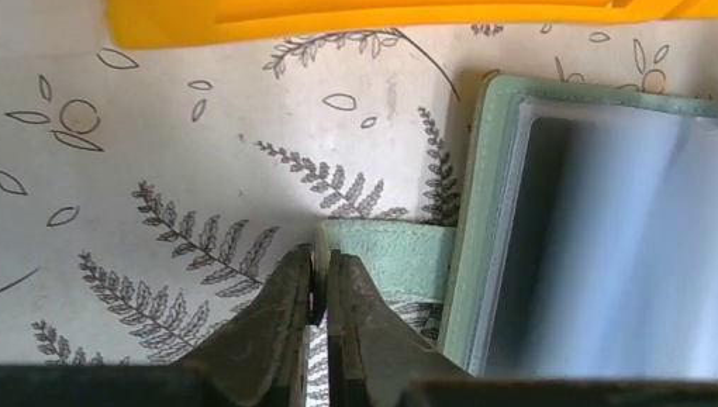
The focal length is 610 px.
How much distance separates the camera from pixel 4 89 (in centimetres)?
11.5

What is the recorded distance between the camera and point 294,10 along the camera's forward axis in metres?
0.100

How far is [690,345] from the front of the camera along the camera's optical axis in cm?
21.3

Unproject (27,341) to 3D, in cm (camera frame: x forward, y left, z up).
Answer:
(12.8, 7.2, -3.0)

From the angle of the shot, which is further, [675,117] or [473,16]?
[675,117]

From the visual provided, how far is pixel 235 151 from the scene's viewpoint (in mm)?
138

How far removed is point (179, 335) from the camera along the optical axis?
0.143m

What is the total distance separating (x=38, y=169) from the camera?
0.121m

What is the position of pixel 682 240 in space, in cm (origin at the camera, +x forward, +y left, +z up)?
(19.9, -10.4, -1.2)

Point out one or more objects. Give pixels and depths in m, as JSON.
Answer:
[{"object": "card holder", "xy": [493, 202], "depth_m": 0.166}]

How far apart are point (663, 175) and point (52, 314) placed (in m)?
0.175

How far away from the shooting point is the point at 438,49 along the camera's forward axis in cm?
15.3

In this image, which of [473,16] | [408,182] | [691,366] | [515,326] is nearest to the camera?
[473,16]

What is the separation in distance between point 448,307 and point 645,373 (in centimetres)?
8.6

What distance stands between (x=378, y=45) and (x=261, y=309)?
0.074 metres

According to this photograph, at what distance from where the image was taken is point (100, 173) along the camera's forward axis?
0.415 ft

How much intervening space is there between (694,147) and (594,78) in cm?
4.4

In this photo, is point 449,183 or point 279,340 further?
point 449,183
